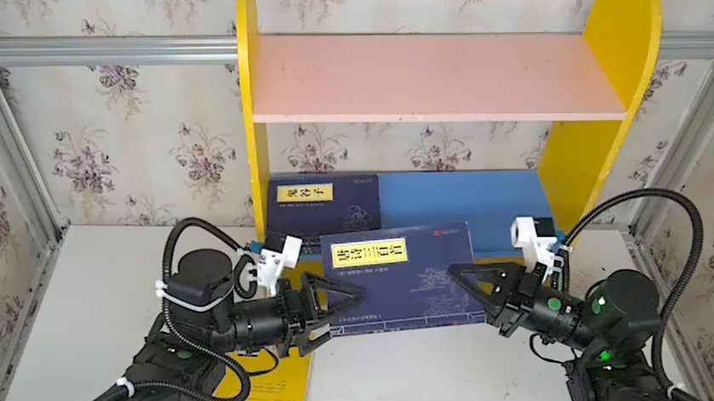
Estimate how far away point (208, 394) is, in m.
0.654
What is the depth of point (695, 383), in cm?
105.1
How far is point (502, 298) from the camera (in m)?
0.731
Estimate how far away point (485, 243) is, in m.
0.779
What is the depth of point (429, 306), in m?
0.739
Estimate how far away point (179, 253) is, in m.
0.661
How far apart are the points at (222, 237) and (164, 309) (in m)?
0.147
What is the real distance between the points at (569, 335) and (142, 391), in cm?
47.1
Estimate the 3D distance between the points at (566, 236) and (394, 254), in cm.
21.4
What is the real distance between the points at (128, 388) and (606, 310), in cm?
48.4
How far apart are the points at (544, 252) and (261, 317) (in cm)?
35.5
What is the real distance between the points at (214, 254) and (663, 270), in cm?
97.4
